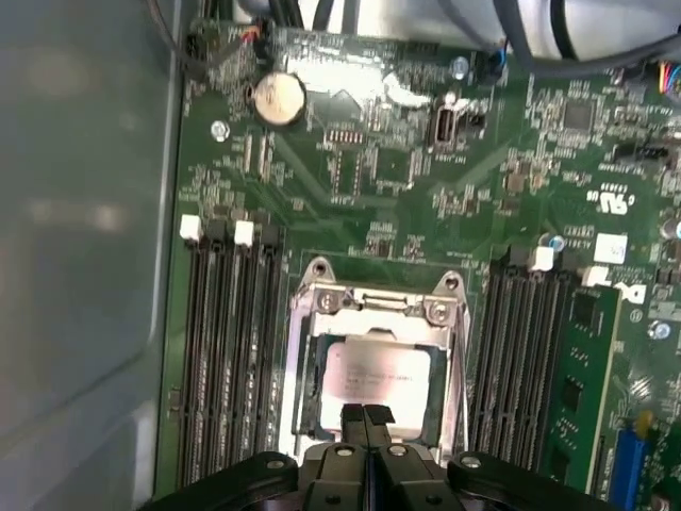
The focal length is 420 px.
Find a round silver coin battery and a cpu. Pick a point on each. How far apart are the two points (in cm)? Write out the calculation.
Round silver coin battery: at (277, 98), depth ≈ 16.8 cm
Cpu: at (378, 372), depth ≈ 17.6 cm
Difference in the image plane ≈ 11.8 cm
Depth difference = 17.6 - 16.8 = 0.8 cm
Straight-line distance = √(difference in the image plane² + depth difference²) = √(11.8² + 0.8²) = 11.8 cm
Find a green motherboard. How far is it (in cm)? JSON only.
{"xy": [363, 180], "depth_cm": 17.7}
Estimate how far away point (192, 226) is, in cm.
16.0
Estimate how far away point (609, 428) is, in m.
0.188
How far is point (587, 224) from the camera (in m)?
0.180
